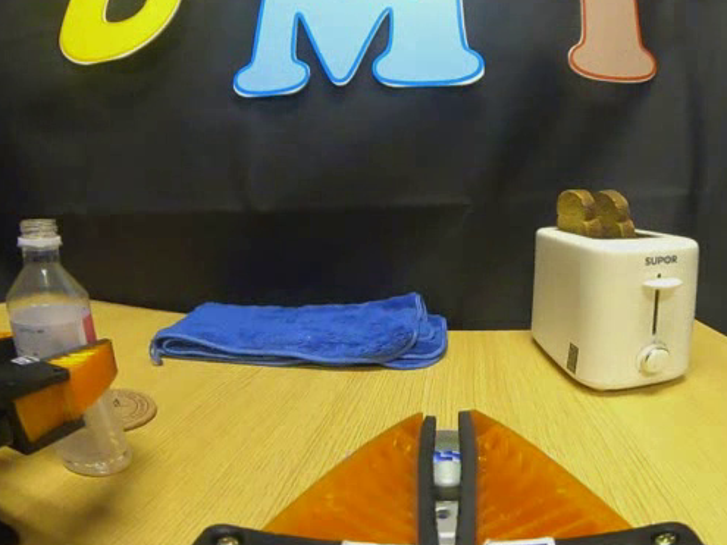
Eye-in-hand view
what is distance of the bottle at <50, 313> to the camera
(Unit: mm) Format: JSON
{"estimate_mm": 239}
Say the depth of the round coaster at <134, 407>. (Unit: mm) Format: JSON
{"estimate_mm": 391}
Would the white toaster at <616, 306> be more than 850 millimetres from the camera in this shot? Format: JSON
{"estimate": false}
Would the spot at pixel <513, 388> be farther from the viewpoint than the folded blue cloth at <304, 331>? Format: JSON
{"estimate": false}
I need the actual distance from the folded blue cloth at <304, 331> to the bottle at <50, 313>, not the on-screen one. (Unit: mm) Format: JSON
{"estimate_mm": 345}
